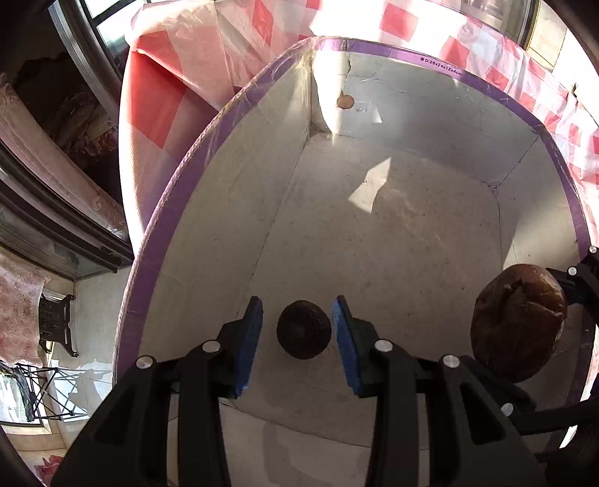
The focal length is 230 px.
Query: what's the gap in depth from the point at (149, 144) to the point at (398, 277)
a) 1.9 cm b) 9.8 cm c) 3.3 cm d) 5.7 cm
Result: b)
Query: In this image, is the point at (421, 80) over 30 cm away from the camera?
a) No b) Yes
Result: a)
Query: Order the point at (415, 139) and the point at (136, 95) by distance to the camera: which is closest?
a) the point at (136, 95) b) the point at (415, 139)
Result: a)
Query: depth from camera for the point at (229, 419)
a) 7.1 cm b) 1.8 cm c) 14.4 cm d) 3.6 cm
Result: c)
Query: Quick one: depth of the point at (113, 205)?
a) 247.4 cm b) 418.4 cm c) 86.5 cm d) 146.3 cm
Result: c)
